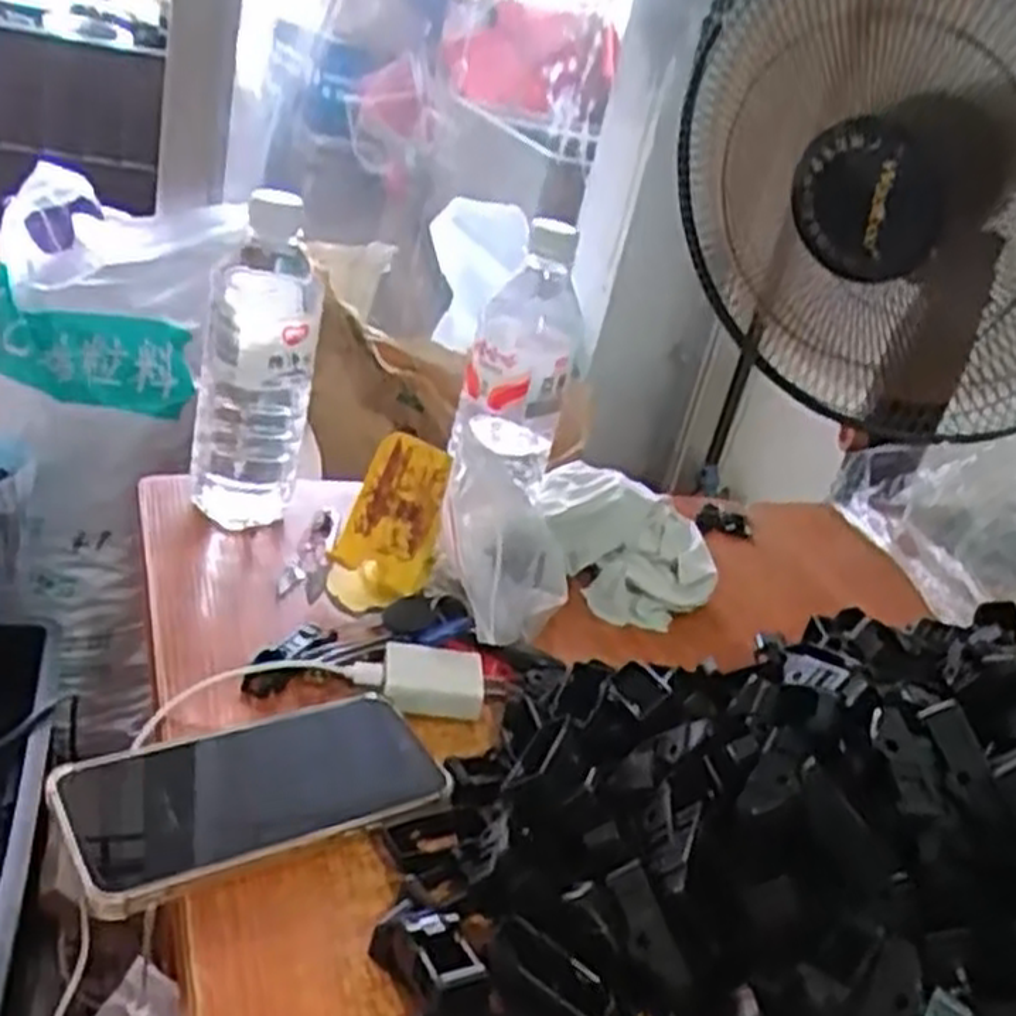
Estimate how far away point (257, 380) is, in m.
0.617
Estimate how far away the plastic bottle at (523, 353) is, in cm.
68.0
